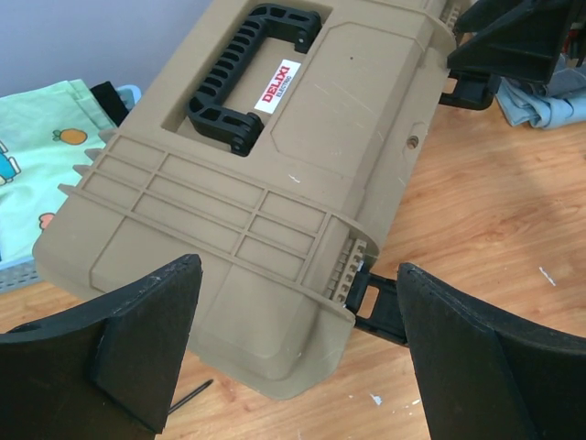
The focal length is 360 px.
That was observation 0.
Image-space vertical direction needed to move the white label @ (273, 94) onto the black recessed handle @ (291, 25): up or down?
up
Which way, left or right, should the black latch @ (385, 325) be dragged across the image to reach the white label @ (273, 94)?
left
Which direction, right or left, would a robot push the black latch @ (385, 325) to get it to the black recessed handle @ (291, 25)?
left
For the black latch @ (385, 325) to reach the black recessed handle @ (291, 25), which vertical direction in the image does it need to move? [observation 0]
up
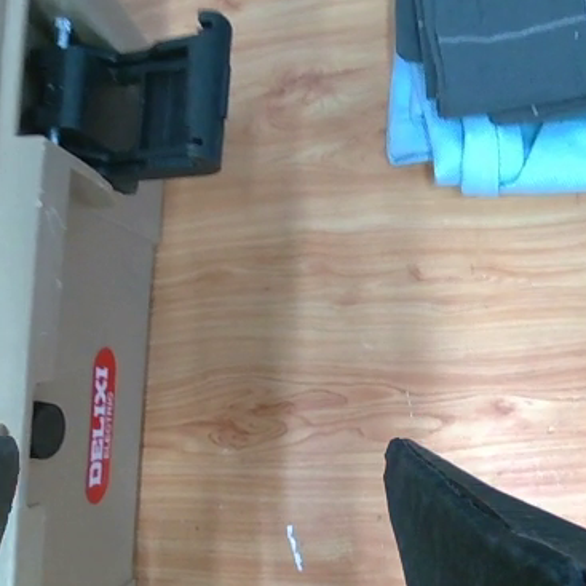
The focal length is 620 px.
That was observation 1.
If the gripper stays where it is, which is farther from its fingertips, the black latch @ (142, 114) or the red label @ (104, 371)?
the red label
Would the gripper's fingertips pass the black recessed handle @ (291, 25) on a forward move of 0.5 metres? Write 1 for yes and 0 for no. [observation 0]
1
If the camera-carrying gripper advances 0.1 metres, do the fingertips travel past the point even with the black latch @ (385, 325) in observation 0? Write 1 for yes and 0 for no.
1
